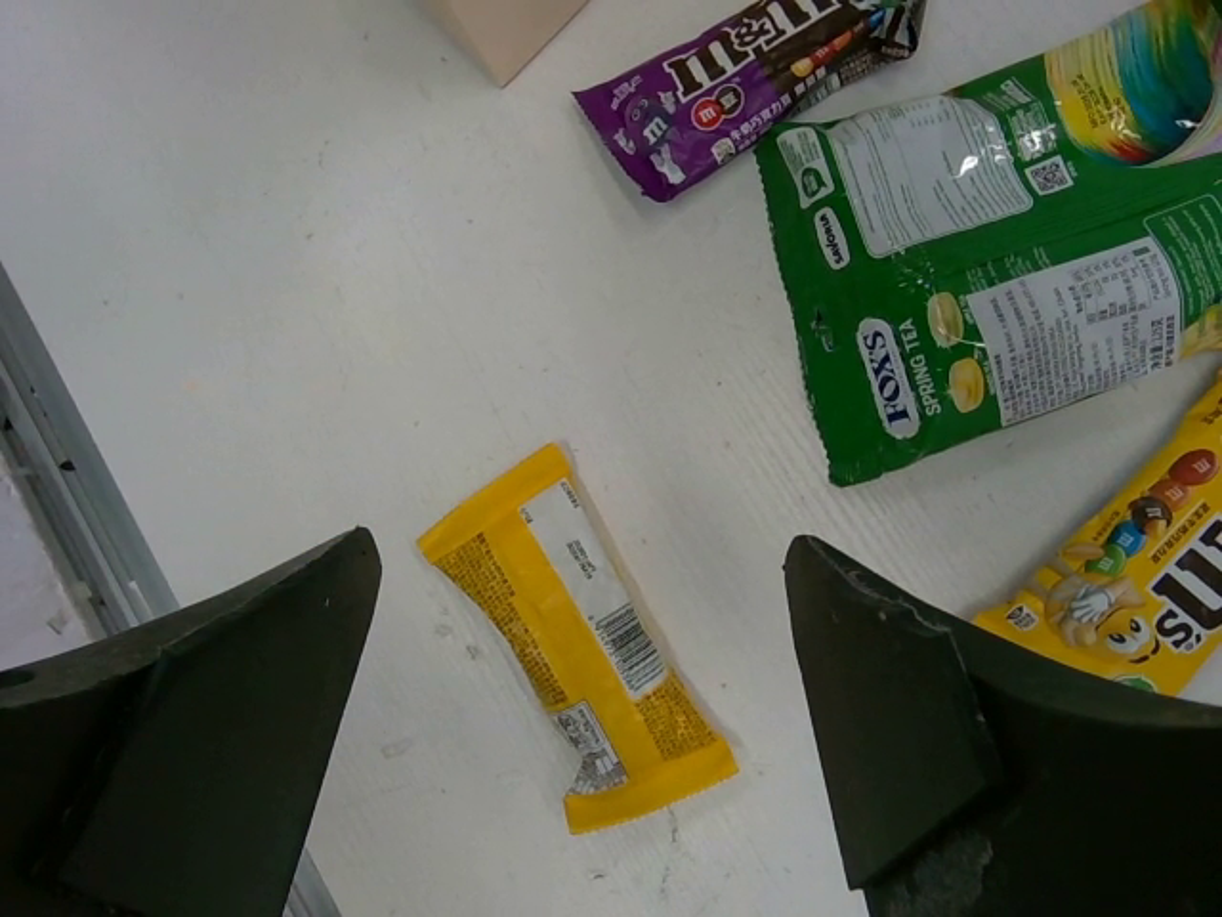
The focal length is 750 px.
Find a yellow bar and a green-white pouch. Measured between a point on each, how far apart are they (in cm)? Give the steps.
Yellow bar: pixel (573, 640), depth ≈ 27.0 cm
Green-white pouch: pixel (974, 287), depth ≈ 25.2 cm
Difference in the image plane ≈ 18.4 cm
Depth difference = 27.0 - 25.2 = 1.8 cm
Straight-line distance = √(difference in the image plane² + depth difference²) = √(18.4² + 1.8²) = 18.5 cm
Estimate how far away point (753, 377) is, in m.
0.289
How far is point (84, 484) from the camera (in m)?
0.334
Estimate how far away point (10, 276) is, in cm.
34.3
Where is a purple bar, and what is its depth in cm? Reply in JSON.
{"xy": [755, 86], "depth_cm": 27.2}
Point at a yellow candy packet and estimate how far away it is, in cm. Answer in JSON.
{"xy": [1127, 564], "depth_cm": 25.0}
